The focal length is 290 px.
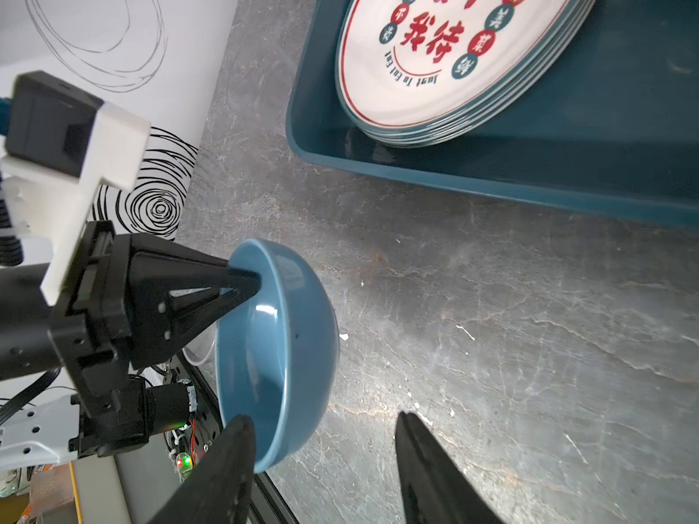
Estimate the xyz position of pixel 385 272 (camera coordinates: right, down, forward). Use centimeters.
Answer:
(3.3, 0.9, 28.1)

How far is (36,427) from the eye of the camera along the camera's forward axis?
0.954 feet

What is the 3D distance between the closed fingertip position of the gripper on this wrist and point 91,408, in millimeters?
132

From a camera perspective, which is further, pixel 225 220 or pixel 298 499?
pixel 225 220

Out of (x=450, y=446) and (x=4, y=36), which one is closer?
(x=450, y=446)

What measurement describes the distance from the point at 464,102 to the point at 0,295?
285mm

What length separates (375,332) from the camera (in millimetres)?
279

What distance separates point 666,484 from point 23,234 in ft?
1.125

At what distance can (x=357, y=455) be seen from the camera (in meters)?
0.275

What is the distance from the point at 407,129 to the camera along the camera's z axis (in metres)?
0.230

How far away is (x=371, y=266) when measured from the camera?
0.291 meters

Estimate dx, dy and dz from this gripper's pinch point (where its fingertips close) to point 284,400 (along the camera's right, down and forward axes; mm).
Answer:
(-19, 6, 31)

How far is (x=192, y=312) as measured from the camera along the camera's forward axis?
7.54 inches

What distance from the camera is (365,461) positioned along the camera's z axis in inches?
10.58

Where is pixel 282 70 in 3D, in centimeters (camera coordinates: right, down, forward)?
(-10.0, -26.4, 42.3)

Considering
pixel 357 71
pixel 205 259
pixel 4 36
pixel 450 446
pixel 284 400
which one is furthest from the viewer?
pixel 4 36

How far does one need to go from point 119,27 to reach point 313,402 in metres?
0.680

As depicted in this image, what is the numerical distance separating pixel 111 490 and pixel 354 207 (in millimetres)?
728

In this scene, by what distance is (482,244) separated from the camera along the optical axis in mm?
235

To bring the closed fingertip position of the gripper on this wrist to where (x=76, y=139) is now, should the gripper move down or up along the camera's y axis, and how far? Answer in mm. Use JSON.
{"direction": "up", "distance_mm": 98}

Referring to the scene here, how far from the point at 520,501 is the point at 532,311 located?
0.377 ft

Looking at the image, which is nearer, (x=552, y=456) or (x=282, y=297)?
(x=282, y=297)

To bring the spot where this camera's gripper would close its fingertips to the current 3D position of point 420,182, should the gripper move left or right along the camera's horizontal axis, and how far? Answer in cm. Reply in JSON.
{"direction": "right", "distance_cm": 5.4}

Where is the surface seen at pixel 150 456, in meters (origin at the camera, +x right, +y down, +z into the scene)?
(-0.373, 0.340, 0.519)

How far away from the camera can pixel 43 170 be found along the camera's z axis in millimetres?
111

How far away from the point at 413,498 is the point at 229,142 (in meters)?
0.534

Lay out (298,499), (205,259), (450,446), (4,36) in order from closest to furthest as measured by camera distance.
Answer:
1. (205,259)
2. (450,446)
3. (298,499)
4. (4,36)
